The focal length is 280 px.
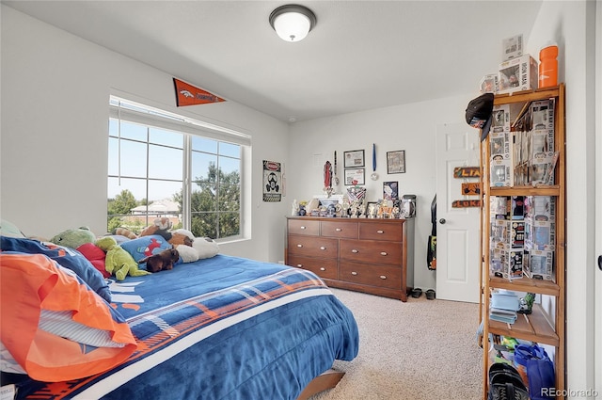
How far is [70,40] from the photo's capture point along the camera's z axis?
2211 mm

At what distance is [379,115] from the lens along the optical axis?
3.94m

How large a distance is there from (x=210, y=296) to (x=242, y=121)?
2.88m

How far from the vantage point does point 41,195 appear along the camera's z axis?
6.81ft

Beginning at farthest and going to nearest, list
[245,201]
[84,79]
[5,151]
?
[245,201], [84,79], [5,151]

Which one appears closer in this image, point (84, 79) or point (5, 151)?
point (5, 151)

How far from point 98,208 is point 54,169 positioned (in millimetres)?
419

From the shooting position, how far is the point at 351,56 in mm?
2500

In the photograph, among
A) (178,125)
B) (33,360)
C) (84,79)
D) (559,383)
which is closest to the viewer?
(33,360)

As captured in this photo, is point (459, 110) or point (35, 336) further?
point (459, 110)

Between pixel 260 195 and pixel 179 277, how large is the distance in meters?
2.40

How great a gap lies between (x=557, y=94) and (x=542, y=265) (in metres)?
0.87

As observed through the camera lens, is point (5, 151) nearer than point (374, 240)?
Yes

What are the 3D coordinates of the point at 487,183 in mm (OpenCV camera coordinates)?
(990, -90, 1510)

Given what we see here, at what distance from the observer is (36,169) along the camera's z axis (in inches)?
80.6

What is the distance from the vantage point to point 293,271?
187cm

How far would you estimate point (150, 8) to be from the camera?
1.90 m

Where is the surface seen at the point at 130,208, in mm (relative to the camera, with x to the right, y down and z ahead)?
(-1668, 83, 2783)

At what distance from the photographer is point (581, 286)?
1.21 meters

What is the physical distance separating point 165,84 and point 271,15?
58.6 inches

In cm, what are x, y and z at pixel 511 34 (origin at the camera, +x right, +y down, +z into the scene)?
(158, -125, 214)

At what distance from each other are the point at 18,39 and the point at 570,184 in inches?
135

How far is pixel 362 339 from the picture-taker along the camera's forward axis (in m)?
2.33
